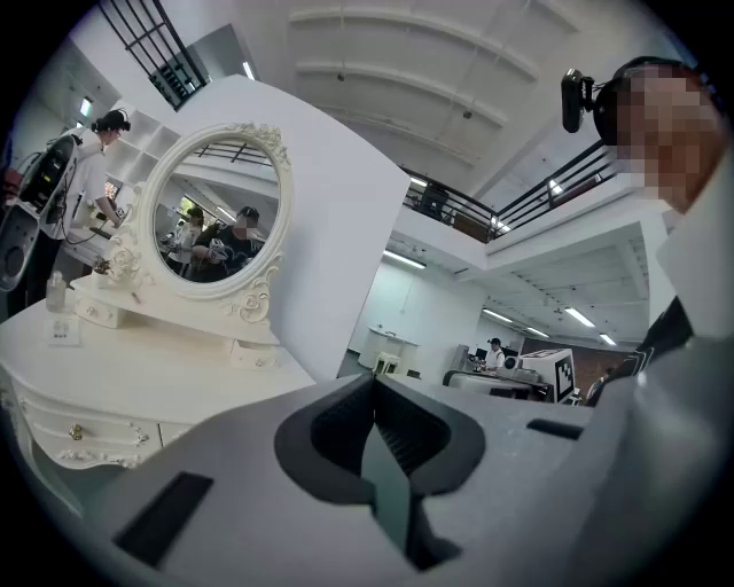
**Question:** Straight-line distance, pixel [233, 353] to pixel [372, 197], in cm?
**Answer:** roughly 107.2 centimeters

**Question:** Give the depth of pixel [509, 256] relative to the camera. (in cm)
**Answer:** About 227.1 centimeters from the camera.

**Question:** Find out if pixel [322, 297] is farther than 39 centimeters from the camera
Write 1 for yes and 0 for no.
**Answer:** 1

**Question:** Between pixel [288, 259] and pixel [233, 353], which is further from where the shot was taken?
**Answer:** Pixel [288, 259] lies farther out.

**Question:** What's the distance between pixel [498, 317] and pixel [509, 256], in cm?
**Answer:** About 286.1 centimeters.

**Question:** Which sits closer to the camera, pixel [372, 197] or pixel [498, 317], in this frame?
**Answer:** It looks like pixel [372, 197] is nearer.

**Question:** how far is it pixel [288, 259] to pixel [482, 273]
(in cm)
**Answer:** Somewhere around 333.2 centimeters.

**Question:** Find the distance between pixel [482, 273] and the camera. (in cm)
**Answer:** Maybe 296.7 centimeters.

